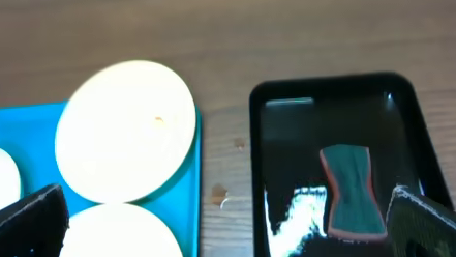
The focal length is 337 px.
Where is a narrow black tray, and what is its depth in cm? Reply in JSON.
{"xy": [291, 144], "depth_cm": 39.9}
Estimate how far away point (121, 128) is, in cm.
44.0
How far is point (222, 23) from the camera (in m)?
0.534
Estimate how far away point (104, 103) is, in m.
0.459
